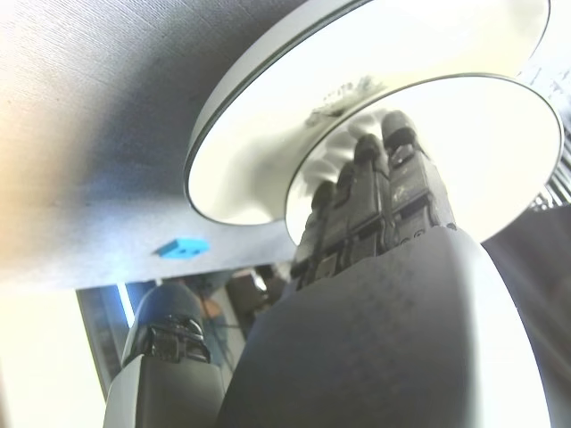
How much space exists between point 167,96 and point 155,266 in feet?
0.75

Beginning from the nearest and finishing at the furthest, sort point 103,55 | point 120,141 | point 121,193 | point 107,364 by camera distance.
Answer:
point 103,55 < point 120,141 < point 121,193 < point 107,364

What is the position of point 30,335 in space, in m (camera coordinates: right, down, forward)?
(-0.402, 0.159, 0.419)

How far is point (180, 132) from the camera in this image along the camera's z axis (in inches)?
5.34

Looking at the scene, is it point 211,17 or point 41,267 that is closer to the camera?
point 211,17

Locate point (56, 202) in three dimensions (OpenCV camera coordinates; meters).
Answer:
(-0.124, -0.012, 0.144)

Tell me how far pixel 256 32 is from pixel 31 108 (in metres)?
0.08

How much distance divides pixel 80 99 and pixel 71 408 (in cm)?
49.7

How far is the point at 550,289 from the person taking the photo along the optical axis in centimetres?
73.7

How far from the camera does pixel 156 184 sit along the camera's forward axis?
16.7 centimetres

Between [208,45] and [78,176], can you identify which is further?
[78,176]

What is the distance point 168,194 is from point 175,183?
0.043 feet

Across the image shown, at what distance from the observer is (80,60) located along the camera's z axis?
0.09 m

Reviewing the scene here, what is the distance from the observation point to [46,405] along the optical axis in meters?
0.40

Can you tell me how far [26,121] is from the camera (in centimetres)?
9.8

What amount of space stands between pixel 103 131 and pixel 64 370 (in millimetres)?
475

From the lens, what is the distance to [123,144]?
128 millimetres

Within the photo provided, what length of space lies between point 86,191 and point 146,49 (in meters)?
0.09

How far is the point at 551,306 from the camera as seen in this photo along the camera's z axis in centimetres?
73.1

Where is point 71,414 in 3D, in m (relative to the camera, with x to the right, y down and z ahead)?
(-0.329, 0.263, 0.402)

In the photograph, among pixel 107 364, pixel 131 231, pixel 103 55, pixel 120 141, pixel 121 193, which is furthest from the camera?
pixel 107 364

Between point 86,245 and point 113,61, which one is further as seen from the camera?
point 86,245

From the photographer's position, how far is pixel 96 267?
24.1 centimetres
